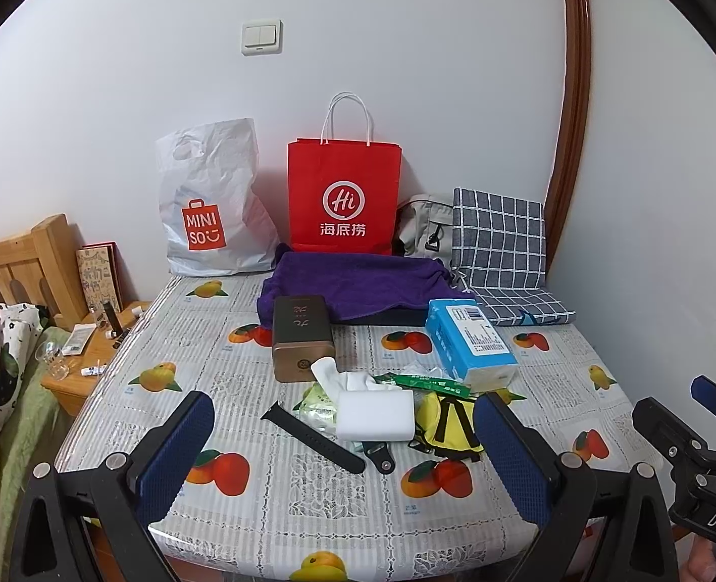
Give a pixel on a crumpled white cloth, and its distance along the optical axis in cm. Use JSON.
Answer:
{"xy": [338, 377], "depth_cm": 35.2}

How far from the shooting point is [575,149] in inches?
24.97

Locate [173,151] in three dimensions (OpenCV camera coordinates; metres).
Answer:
(-0.339, -0.267, 0.463)

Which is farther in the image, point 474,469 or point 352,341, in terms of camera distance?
point 352,341

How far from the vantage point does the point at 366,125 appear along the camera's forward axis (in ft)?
2.10

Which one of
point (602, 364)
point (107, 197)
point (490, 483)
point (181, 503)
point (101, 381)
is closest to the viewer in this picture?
point (181, 503)

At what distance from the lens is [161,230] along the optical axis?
0.71 m

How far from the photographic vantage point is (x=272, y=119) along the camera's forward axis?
1.995 ft

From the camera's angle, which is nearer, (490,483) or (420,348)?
(490,483)

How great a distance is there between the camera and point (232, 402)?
353 mm

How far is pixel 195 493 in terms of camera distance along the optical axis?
240 millimetres

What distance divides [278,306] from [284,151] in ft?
1.34

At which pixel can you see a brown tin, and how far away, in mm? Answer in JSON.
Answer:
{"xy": [302, 336], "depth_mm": 390}

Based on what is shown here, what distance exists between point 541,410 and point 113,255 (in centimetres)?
108.2

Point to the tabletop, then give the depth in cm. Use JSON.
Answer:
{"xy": [112, 359], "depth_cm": 37.9}

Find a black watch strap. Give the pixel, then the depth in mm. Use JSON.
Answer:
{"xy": [312, 436], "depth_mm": 327}

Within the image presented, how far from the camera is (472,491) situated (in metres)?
0.27

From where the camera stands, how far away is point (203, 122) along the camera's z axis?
1.918ft

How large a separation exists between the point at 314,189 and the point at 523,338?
50.2 cm

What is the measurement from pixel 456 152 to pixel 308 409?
2.204ft

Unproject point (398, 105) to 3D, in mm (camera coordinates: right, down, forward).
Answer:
(97, -429, 621)

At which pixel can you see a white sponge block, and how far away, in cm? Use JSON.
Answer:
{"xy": [373, 415], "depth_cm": 29.7}
